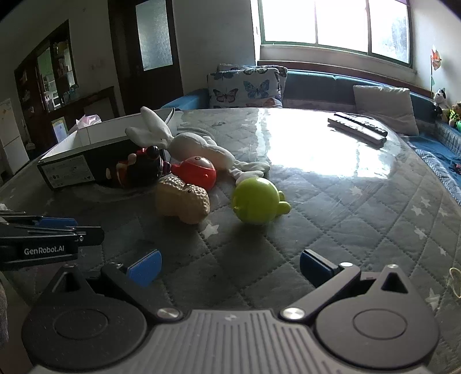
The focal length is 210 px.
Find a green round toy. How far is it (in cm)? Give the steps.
Position in the image: (255, 200)
Edges: (246, 178), (269, 222)
Size in pixels = sqrt((269 - 246)^2 + (222 - 178)^2) = 50 px
Physical size: about 4.9 cm
Distance from the camera = focal length * physical size / size in pixels = 210 * 4.9 / 50 = 20.6 cm
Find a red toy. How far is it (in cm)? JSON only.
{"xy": [197, 172], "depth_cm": 24.9}
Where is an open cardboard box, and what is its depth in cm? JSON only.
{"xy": [69, 170], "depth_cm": 31.2}
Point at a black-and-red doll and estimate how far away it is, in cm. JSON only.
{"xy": [138, 170], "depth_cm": 28.7}
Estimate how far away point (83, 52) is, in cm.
179.9
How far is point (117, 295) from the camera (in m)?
0.06
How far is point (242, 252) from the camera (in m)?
0.20
